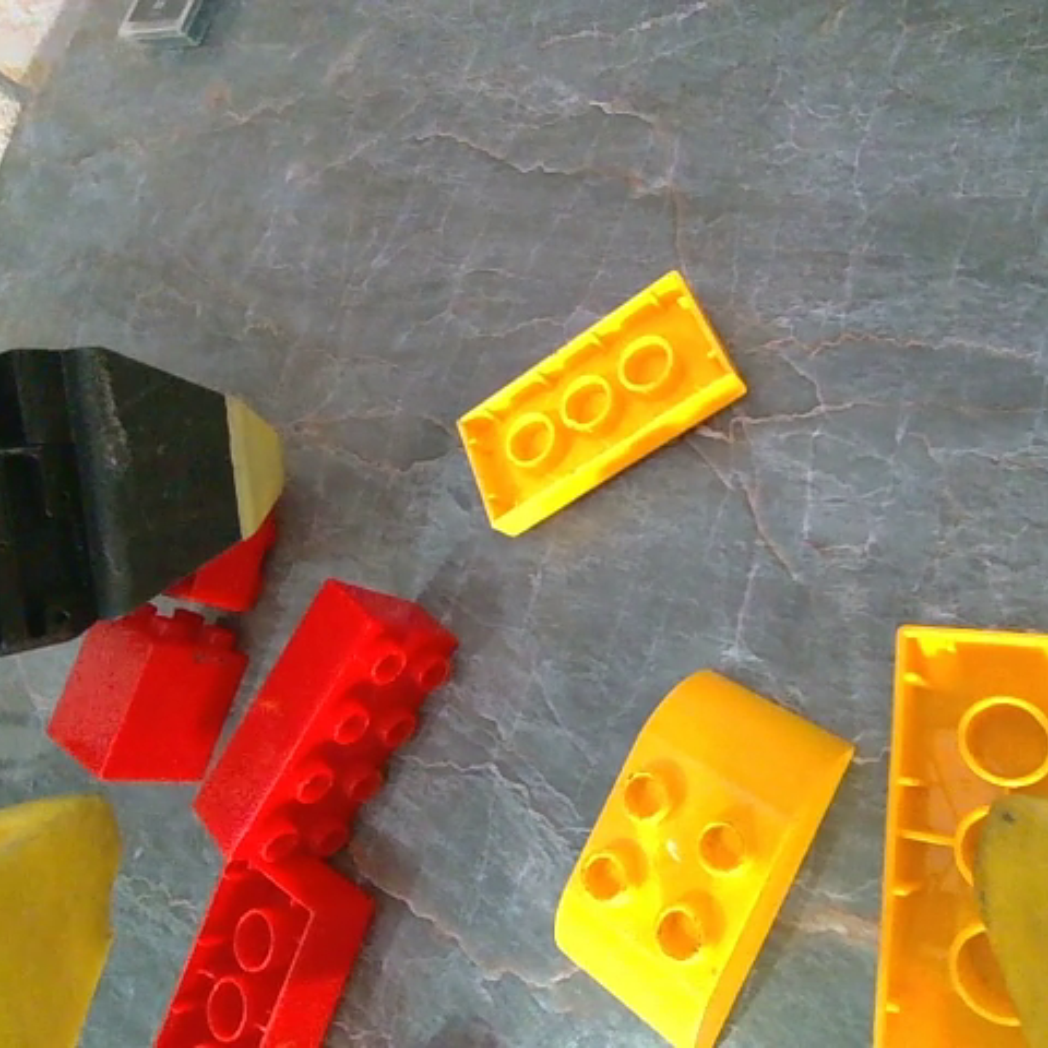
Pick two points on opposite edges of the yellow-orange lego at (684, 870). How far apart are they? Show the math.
Physical span ≈ 5.9 cm
Edge pixels: (622, 1000), (766, 701)
Apparent span = √((766 − 622)² + (1000 − 701)²) = 332 px
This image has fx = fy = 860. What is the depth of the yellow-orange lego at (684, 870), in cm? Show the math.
Depth = focal length × physical span ÷ apparent span = 860 × 5.9 ÷ 332 = 15.3 cm
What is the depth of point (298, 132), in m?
0.307
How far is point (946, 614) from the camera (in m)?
0.154
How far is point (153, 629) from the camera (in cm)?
22.8
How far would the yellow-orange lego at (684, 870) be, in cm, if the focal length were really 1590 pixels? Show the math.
Depth = focal length × physical span ÷ apparent span = 1590 × 5.9 ÷ 332 = 28.3 cm
